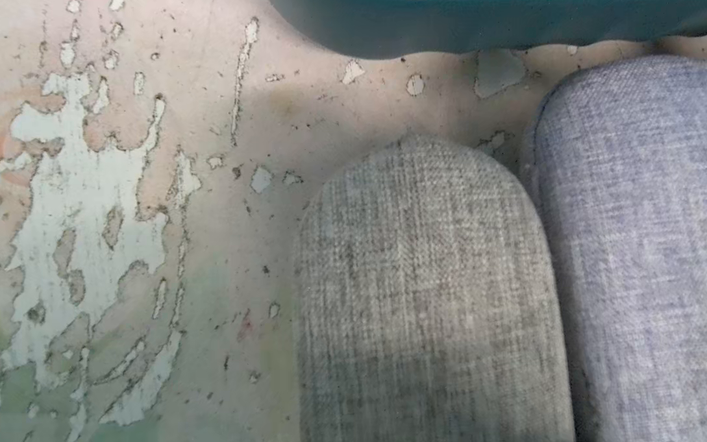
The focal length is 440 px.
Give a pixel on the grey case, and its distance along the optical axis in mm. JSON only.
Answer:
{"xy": [428, 322], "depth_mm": 83}

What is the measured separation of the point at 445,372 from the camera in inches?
3.23

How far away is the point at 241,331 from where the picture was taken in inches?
6.03

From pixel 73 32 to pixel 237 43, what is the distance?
52mm

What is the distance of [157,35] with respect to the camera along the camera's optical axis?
0.156 meters

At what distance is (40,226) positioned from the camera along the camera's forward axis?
0.155 m

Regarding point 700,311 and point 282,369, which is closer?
point 700,311

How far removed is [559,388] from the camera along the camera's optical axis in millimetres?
84

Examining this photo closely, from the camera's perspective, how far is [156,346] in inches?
6.03

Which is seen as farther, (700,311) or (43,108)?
(43,108)

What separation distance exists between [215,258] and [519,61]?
0.415ft

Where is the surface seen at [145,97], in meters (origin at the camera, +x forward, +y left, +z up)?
(0.156, 0.068, 0.039)

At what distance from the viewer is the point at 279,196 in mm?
154

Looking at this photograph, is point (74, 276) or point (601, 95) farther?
point (74, 276)

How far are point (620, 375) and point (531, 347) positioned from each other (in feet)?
0.075

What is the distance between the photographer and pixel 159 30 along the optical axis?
157 millimetres

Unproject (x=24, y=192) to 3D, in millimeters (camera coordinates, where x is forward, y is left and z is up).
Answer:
(156, 105, 9)
